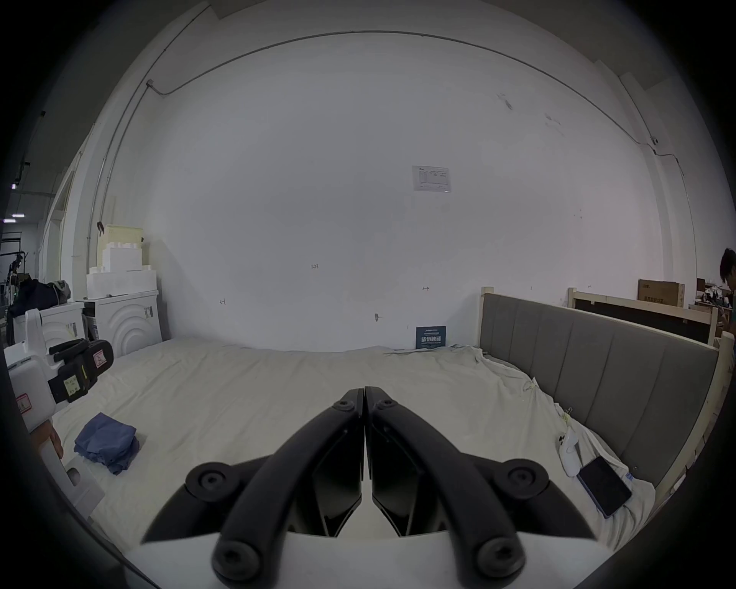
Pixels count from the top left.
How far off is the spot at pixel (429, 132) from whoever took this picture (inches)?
~42.9 in
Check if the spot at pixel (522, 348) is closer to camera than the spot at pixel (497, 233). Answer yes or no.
yes
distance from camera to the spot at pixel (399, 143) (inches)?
~43.4 in
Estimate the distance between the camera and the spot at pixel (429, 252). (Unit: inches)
~45.9 in
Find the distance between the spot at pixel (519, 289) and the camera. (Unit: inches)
~46.3 in
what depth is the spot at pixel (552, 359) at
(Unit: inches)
~20.2 in
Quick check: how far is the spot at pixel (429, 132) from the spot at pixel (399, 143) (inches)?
~8.9 in
